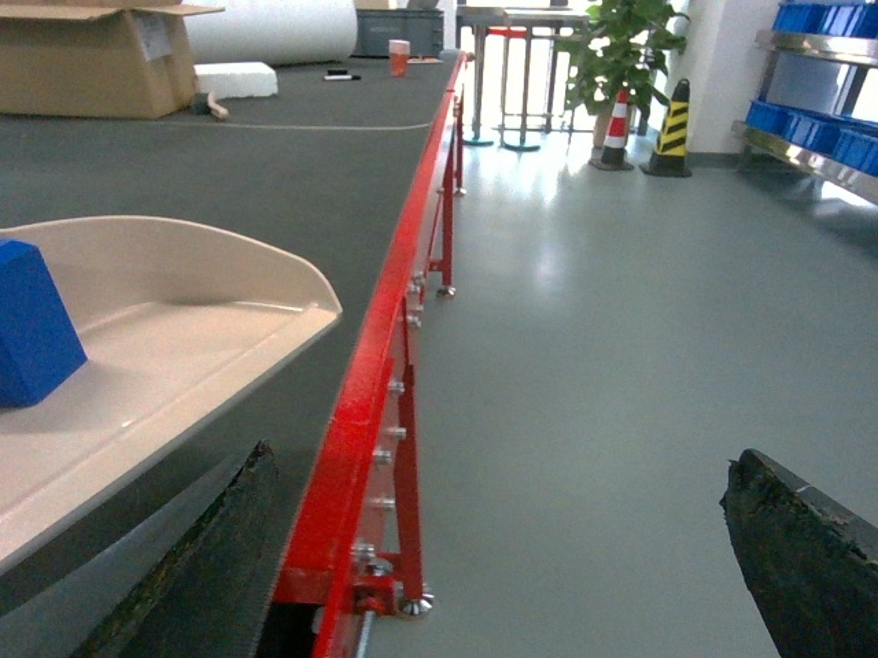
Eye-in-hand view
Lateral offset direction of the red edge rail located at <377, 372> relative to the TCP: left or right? I'm going with left.
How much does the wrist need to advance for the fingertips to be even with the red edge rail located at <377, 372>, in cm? Approximately 29.8 centimeters.
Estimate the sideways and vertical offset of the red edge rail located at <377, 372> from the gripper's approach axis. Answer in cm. It's 7.2 centimeters to the left and 17.8 centimeters down.
